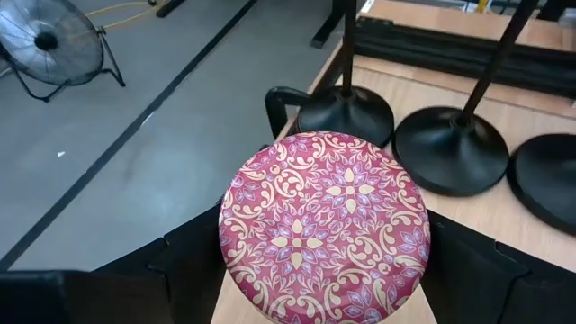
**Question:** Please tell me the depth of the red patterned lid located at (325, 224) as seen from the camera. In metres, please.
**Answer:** 0.08 m

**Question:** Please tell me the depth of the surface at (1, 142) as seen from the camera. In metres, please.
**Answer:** 1.72 m

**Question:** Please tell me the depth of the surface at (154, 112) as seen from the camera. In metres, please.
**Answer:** 1.74 m

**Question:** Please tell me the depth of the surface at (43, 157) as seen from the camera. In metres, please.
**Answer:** 1.61 m

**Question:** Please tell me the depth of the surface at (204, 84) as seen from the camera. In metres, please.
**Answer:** 1.84 m

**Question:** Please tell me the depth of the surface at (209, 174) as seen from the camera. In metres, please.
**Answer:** 1.45 m

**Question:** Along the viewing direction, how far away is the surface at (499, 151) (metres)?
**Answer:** 0.17 m

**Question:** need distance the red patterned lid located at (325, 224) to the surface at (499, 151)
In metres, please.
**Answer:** 0.15 m

